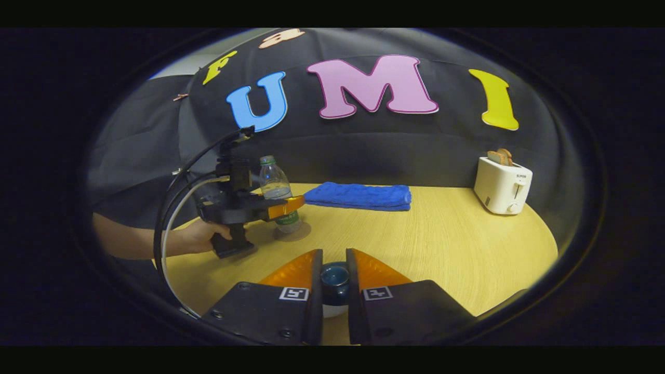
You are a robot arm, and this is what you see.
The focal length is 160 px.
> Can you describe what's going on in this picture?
A fisheye view shows two grippers, one held by a person's hand, at a table with a few household items in front of a dark backdrop with colorful letters.
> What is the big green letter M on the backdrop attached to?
The big letter M is pink rather than green, and it is on a black backdrop.
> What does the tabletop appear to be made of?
Wood or a wood-look laminate
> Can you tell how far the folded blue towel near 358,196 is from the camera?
about 0.490 meters
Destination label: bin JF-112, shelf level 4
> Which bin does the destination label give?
The label gives bin JF-112.
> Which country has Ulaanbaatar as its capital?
Mongolia
